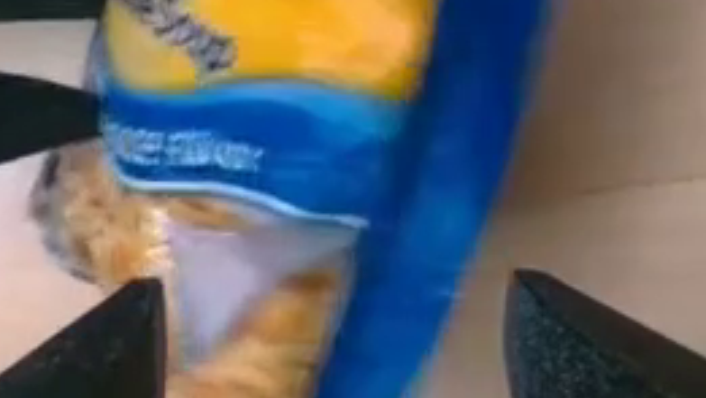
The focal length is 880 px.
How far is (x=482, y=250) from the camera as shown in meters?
0.186

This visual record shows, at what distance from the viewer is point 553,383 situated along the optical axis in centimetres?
9.5

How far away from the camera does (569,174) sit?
17.3 cm

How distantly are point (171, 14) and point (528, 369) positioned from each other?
0.091m

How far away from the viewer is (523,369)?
0.102 meters

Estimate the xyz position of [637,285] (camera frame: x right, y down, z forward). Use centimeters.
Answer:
(5.2, 1.6, 16.9)

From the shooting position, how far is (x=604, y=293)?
0.173 metres

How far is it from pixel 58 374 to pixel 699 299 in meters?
0.125

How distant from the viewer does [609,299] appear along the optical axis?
0.566 ft

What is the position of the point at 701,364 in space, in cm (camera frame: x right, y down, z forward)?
(3.1, 1.5, 8.3)

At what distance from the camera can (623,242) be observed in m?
0.169

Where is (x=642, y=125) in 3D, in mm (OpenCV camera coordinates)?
(52, -13, 164)

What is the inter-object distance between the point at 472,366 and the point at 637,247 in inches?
1.76

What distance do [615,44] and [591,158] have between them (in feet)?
0.070

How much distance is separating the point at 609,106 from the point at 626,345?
0.291 ft

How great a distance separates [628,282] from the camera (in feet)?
0.558

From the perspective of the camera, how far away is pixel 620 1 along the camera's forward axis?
0.533 feet
